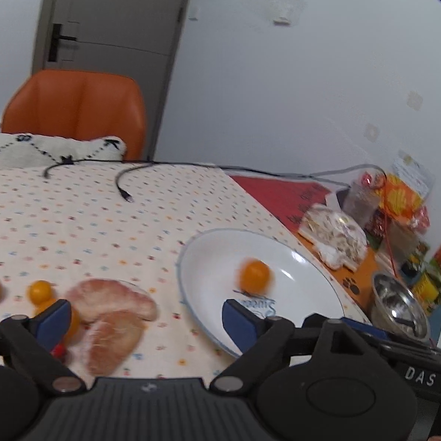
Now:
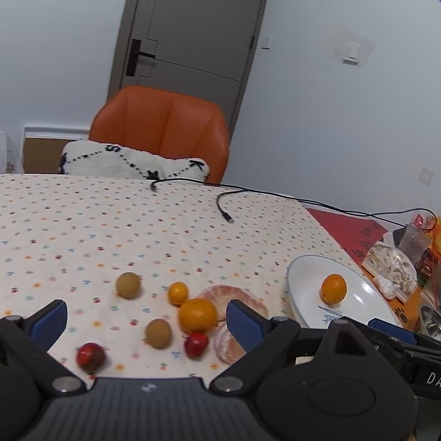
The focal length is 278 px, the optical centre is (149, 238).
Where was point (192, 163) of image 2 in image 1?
[106, 142]
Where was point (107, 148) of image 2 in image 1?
[18, 138]
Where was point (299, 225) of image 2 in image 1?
[218, 195]
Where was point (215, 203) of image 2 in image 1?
[115, 182]
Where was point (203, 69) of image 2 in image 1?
[128, 47]
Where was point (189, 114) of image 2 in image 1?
[103, 91]
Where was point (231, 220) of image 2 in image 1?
[130, 199]
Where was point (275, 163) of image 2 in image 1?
[208, 134]
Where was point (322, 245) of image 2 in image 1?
[247, 214]
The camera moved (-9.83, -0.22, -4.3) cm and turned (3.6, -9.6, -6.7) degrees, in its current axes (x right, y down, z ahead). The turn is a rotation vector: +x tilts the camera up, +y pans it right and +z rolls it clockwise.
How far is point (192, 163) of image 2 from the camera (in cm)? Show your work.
In image 1: (106, 142)
Lens distortion: too large to triangulate
Depth ≈ 85.9 cm
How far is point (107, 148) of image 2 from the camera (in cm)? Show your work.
In image 1: (18, 138)
Lens distortion: too large to triangulate
Depth ≈ 84.4 cm
